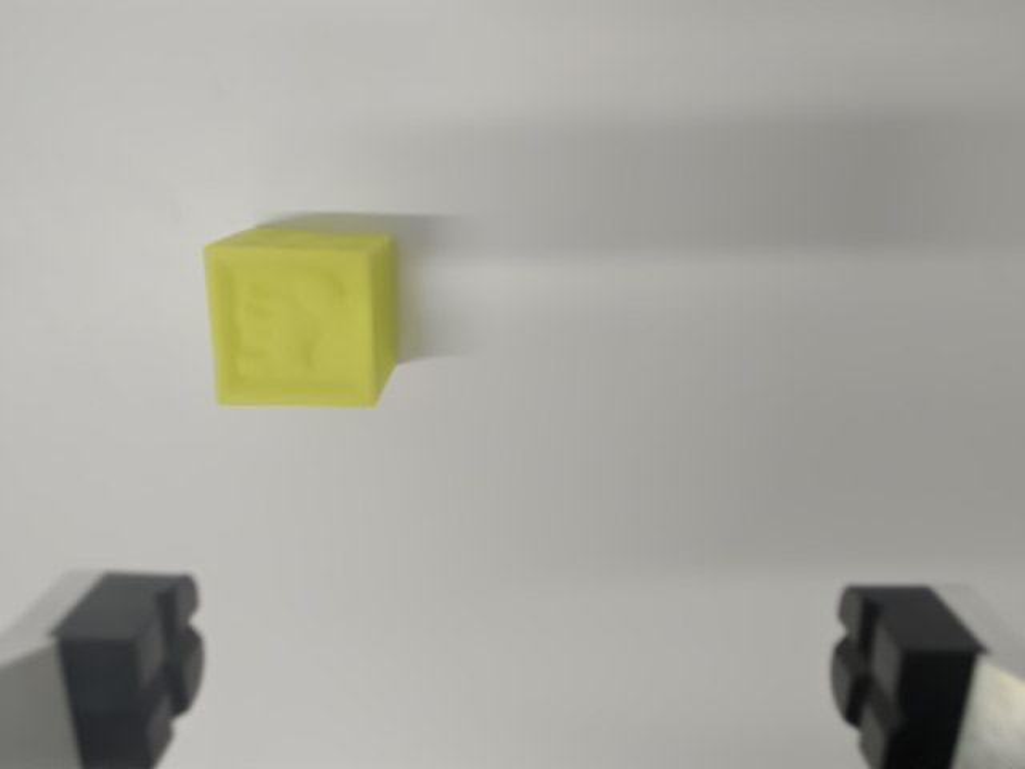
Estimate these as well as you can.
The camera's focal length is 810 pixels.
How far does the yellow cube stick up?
The yellow cube rises 5.1 cm from the work surface.
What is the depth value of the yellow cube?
The z-distance from the camera to the yellow cube is 27.4 cm.
